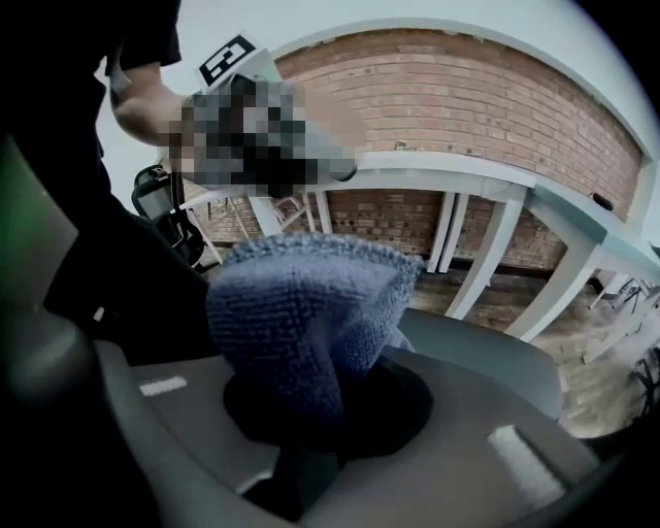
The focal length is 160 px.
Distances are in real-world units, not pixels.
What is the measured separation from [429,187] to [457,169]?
0.074 meters

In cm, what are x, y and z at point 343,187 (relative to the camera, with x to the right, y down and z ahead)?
(3.1, -19.3, 37.0)

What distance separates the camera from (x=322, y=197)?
952mm

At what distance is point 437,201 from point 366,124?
1.925 ft

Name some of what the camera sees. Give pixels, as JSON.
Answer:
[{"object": "grey armrest", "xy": [495, 361]}, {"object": "blue cloth", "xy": [293, 310]}]

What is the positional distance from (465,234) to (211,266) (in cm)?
227.0

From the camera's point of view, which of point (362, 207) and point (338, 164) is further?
point (362, 207)

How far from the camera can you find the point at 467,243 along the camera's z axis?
2.752 ft

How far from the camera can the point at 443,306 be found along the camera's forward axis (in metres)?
0.786

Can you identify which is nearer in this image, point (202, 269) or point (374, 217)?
point (374, 217)

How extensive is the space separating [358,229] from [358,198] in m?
0.223

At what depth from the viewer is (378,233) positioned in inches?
41.46

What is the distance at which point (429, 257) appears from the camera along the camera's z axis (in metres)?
1.009

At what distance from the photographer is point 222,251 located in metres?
1.892

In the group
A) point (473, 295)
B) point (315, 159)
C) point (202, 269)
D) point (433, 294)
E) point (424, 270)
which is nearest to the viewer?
point (315, 159)

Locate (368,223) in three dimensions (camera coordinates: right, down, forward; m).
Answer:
(0.254, -0.275, 1.035)

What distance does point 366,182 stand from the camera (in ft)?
1.121

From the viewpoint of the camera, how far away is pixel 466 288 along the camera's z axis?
42.9cm
